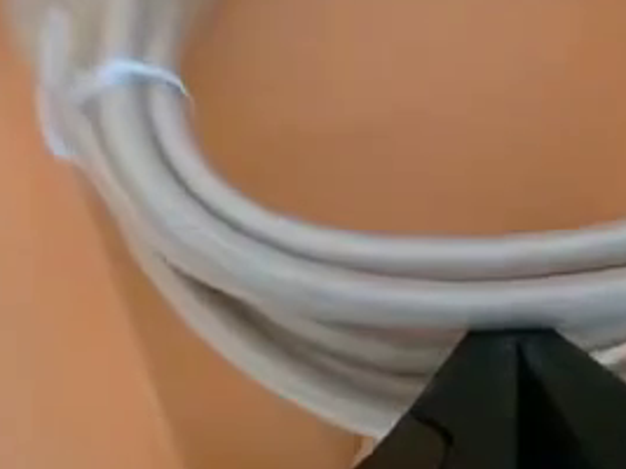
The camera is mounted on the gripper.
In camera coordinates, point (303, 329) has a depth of 4.5 in.
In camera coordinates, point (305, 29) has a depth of 6.3 in.
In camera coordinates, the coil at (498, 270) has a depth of 4.0 in.
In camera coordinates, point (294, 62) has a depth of 6.3 in.
